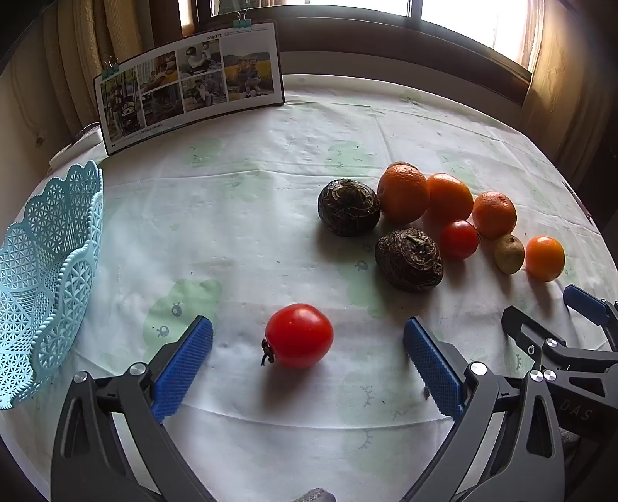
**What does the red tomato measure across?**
It measures about 0.03m.

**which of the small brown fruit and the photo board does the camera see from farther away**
I think the photo board.

